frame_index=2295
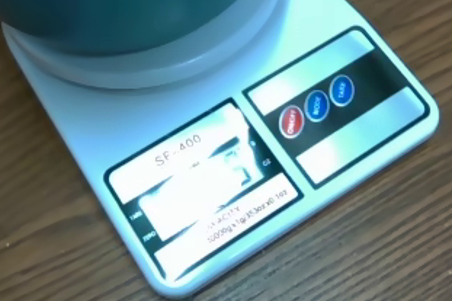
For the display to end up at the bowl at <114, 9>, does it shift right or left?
left
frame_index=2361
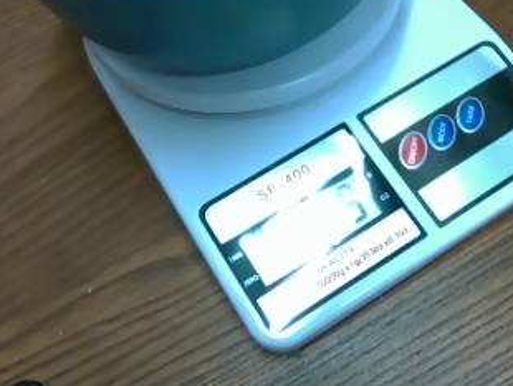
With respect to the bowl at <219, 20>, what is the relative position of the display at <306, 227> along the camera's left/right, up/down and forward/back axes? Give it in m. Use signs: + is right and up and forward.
0.025, -0.062, 0.043
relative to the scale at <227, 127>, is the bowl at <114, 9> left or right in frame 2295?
left
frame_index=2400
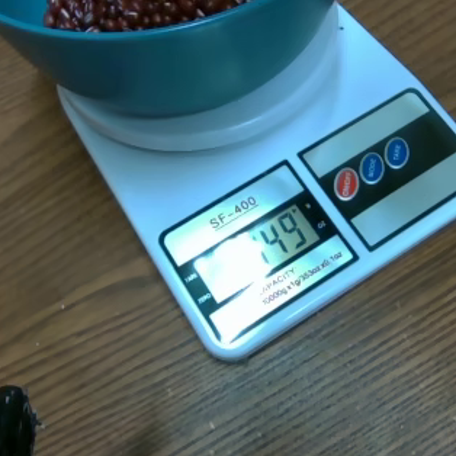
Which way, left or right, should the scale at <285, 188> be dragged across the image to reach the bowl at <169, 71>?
left
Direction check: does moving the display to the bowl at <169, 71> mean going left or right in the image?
left
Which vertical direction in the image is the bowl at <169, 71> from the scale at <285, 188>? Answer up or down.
up
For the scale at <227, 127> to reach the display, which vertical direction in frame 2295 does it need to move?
down
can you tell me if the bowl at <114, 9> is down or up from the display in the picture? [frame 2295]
up
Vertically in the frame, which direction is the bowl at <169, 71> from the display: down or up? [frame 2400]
up
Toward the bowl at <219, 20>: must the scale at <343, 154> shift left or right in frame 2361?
left
